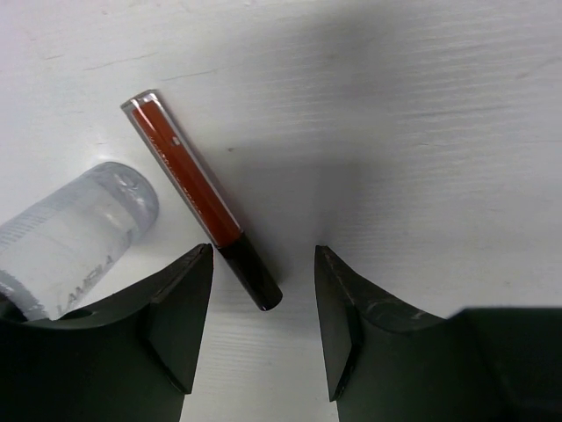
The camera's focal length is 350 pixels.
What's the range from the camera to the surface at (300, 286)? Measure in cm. 16.3 cm.
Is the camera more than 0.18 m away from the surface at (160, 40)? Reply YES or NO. NO.
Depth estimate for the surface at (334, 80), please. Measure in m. 0.113 m.
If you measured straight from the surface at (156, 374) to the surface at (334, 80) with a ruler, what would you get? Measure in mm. 101 mm.
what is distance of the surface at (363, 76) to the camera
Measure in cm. 11.1 cm.
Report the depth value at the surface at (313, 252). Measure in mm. 152 mm.
